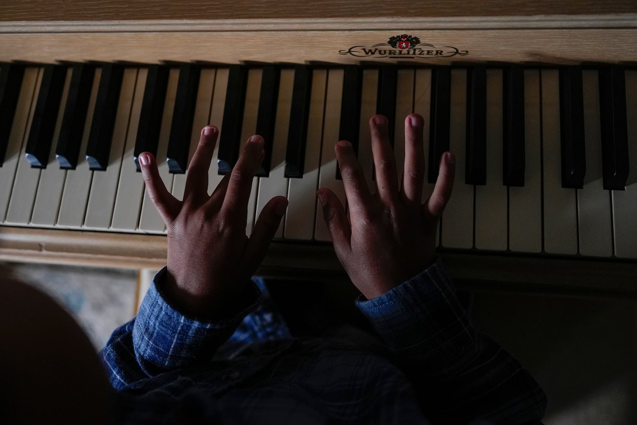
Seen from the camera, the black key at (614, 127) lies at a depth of 40.2 cm.
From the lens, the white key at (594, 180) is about 40.5 cm away.
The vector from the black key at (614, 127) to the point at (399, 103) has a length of 14.7 cm.
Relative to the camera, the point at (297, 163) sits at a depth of 42.5 cm.
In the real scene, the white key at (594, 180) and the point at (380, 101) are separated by 15.8 cm, point to point.
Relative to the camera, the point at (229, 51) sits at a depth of 42.9 cm.
